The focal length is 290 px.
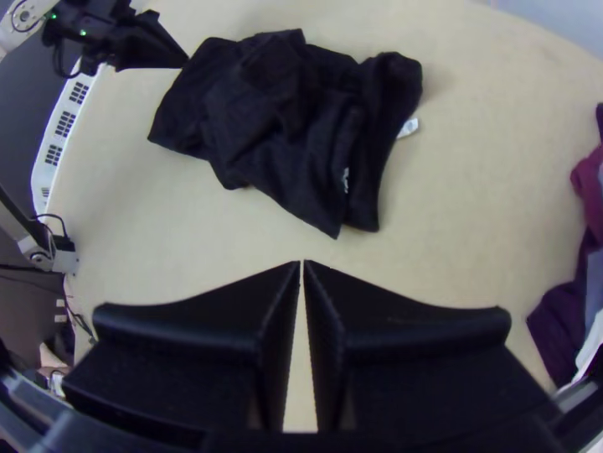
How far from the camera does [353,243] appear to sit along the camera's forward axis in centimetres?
26.2

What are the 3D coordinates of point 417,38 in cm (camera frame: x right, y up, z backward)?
(12.9, 20.3, -24.8)

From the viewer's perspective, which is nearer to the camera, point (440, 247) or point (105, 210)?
point (440, 247)

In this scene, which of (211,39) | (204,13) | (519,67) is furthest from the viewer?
(204,13)

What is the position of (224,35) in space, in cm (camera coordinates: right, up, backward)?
(-12.4, 29.4, -36.7)

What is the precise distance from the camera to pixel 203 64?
1.156ft

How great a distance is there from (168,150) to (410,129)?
0.327 meters

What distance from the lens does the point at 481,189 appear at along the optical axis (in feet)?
0.714

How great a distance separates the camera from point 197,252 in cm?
33.6

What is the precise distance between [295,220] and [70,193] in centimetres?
61.8

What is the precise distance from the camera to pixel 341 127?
0.225 meters

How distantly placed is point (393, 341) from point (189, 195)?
352 millimetres

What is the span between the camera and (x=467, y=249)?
8.65 inches

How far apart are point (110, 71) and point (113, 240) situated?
0.463 m

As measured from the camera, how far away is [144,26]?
0.798ft

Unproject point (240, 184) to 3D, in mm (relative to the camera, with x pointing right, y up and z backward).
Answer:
(-66, 45, -307)

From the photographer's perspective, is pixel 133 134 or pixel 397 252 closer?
pixel 397 252

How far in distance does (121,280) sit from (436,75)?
52.5 centimetres

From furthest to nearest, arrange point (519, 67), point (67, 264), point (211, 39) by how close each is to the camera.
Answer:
1. point (67, 264)
2. point (211, 39)
3. point (519, 67)

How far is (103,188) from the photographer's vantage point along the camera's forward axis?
0.456 m

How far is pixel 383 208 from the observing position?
0.832 feet

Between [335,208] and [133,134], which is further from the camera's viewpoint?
[133,134]

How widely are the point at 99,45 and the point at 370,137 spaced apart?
1.071 ft
